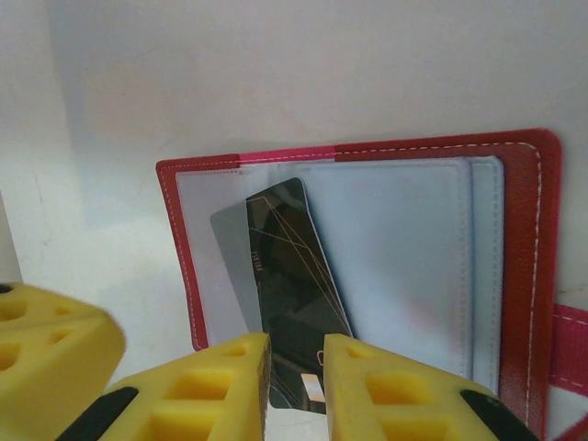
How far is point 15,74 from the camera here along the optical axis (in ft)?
1.123

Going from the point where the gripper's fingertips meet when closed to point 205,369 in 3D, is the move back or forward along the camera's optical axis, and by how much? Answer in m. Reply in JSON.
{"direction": "back", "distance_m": 0.023}

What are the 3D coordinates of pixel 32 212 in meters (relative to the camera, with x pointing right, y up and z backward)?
(-0.303, 0.009, -0.418)

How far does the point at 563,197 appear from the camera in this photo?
80 millimetres

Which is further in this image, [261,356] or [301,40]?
[301,40]

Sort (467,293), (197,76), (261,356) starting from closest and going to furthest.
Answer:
(261,356) → (467,293) → (197,76)

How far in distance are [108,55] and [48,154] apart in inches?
6.76

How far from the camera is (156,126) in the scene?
0.619ft

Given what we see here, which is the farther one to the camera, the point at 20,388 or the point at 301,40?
the point at 301,40

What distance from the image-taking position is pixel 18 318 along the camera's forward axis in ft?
0.367

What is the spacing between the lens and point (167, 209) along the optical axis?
192mm

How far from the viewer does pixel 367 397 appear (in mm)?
62

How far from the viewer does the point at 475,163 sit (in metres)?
0.090

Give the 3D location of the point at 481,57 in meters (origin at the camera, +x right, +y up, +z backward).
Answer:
(0.045, 0.039, -0.085)

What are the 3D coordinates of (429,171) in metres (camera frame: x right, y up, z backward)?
(0.037, 0.013, -0.098)

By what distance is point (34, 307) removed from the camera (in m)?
0.112

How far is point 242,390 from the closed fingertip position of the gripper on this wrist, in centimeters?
3.2

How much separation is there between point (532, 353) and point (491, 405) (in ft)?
0.132

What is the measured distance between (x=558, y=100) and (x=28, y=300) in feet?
0.507

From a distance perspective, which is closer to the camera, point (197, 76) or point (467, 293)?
point (467, 293)

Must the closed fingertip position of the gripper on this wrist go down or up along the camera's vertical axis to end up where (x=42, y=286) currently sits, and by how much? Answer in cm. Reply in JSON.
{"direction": "down", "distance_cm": 5.2}

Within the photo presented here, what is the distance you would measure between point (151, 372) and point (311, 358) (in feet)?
0.245

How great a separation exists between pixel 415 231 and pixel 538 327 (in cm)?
3.8

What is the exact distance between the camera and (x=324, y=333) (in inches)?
4.94

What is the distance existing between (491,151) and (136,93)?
180mm

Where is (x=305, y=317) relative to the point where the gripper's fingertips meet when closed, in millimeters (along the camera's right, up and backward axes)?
(3, -1, -36)

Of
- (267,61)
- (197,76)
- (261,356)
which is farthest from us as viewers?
(197,76)
